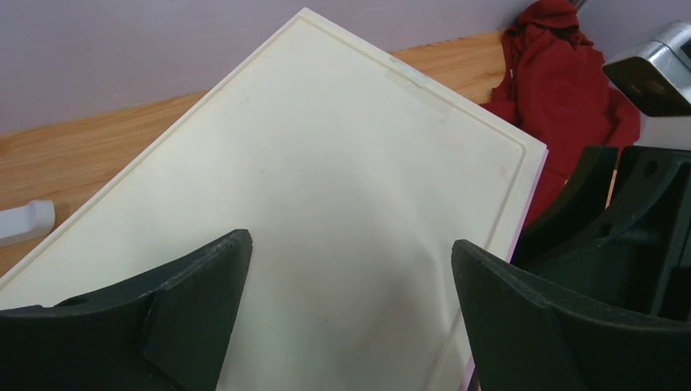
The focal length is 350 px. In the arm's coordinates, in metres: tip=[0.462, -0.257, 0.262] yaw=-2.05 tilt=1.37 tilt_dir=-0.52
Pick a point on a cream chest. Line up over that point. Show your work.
Cream chest: at (326, 163)
Going straight down, the gripper lands at: (345, 251)
Offset right in the picture ≈ -0.011 m
Offset up in the picture ≈ 0.046 m
Picture right, in the arm's axes = (cos(yaw), sin(yaw)) = (cos(-2.05), sin(-2.05)) = (-0.461, -0.887)
Picture up, in the arm's axes = (-sin(yaw), cos(yaw)) = (0.887, -0.461)
Move = offset right × picture right + offset up × picture up = -0.011 × (-0.461, -0.887) + 0.046 × (0.887, -0.461) = (0.046, -0.011) m
Target = tip + move = (0.462, -0.257) + (0.046, -0.011) = (0.508, -0.268) m
Distance to move = √(0.046² + (-0.011)²) = 0.047 m
Lined up before moving (within 0.02 m)? 0.047 ≥ 0.02, so no
